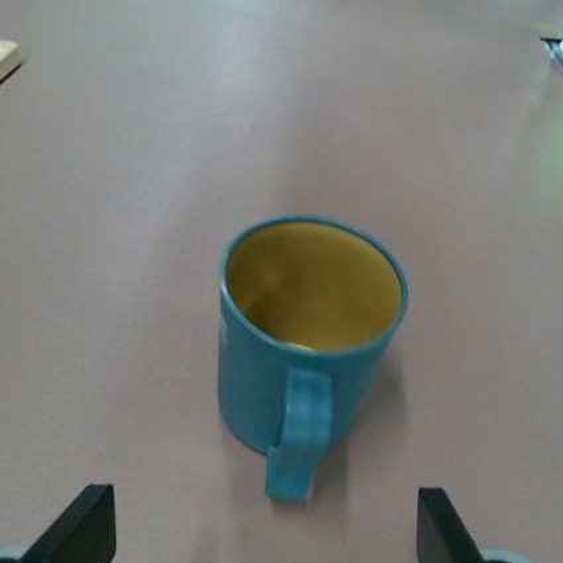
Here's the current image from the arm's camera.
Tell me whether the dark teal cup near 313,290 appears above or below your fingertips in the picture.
above
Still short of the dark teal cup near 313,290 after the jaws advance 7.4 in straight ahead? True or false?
false
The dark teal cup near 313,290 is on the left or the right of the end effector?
right
